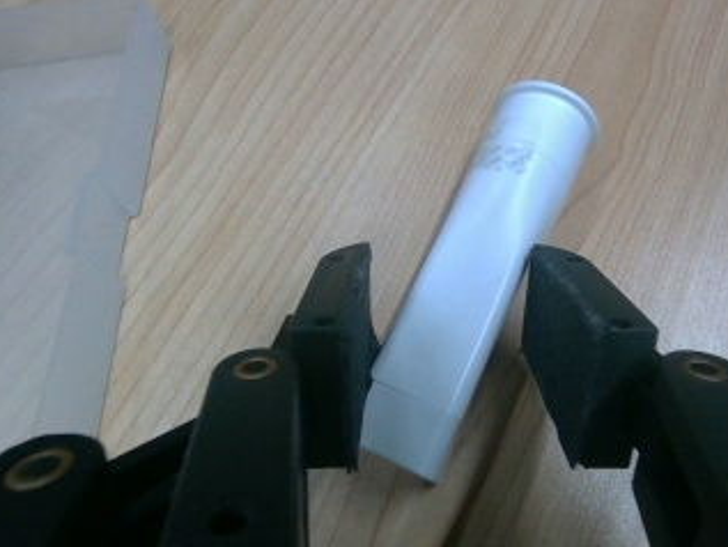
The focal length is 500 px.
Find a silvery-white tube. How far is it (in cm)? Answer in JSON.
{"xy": [510, 201], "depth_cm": 11.4}
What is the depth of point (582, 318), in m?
0.073
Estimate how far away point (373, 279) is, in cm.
12.6
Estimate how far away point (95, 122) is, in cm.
16.0
